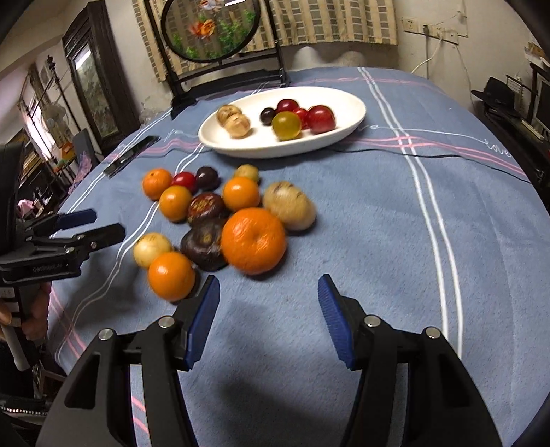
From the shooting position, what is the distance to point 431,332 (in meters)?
0.06

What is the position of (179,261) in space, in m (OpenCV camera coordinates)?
(-0.071, 0.028, 0.148)

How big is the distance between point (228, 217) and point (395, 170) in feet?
0.59

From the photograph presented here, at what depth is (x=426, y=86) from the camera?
362 mm

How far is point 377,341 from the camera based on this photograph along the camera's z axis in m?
0.06

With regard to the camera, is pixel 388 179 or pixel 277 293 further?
pixel 388 179

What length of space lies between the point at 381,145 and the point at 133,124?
1749 mm

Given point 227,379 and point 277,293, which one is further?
point 277,293

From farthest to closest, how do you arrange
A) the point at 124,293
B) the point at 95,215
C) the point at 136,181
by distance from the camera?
the point at 136,181 > the point at 95,215 > the point at 124,293

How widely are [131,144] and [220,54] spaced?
1.145 ft

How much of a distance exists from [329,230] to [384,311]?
7.8 centimetres

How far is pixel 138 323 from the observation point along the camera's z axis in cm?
14.3

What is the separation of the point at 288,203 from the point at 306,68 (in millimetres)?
1164

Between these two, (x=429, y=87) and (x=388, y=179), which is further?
(x=429, y=87)

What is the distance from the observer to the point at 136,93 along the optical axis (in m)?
1.23

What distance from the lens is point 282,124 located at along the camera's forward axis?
254mm

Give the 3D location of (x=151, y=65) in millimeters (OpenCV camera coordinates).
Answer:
(-862, -1119, 1046)

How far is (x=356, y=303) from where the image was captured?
0.292 ft

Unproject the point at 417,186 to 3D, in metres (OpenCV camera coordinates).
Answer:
(0.142, -0.037, 0.180)

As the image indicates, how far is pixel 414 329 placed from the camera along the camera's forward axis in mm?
104

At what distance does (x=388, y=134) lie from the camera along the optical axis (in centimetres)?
24.4

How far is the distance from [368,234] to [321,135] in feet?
0.38

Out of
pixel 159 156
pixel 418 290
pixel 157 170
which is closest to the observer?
pixel 418 290
